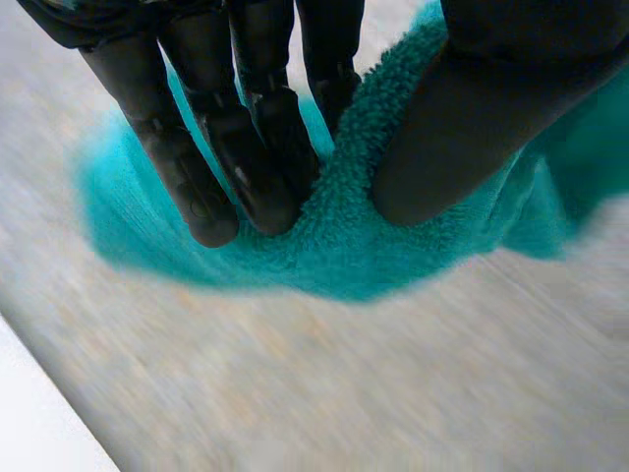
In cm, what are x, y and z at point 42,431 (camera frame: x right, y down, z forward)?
(-38.0, 26.7, 53.2)

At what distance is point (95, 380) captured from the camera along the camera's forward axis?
0.562 m

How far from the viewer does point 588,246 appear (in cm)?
53.6

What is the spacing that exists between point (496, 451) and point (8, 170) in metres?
0.870

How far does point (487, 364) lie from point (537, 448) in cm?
11.4

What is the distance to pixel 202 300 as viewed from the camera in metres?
0.574

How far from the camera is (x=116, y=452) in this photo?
1.750ft

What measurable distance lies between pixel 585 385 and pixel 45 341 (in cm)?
76.8

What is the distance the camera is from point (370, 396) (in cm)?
52.0

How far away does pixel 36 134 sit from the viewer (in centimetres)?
66.7

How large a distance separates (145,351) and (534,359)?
1.784ft

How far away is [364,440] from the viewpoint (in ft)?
1.668

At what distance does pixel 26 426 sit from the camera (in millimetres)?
531

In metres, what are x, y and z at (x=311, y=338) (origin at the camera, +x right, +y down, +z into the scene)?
(-0.006, 0.141, 0.546)
